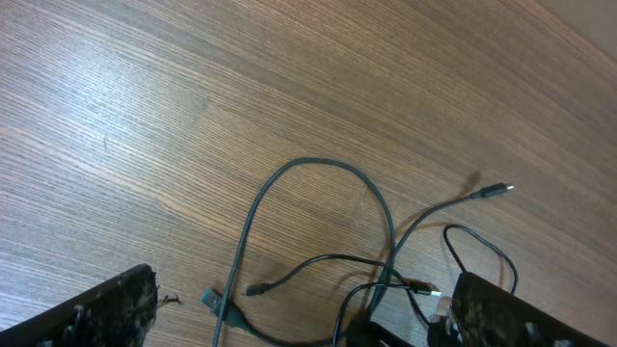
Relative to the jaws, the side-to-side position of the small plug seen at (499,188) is 20.9 cm to the right.
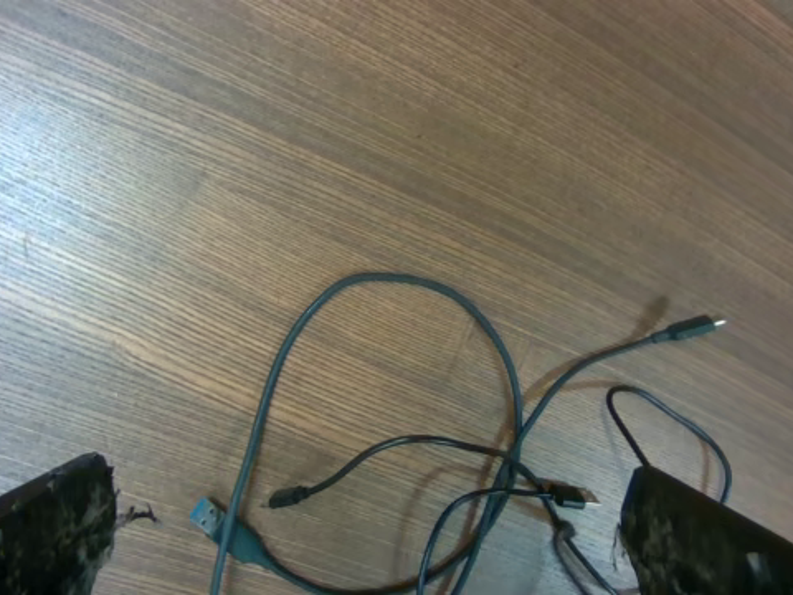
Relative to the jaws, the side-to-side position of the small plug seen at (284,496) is 4.6 cm to the left.
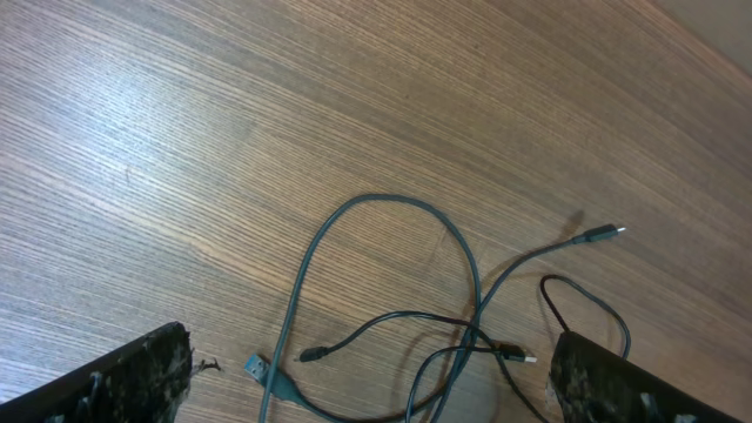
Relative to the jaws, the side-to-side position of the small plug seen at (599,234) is 19.8 cm to the right.
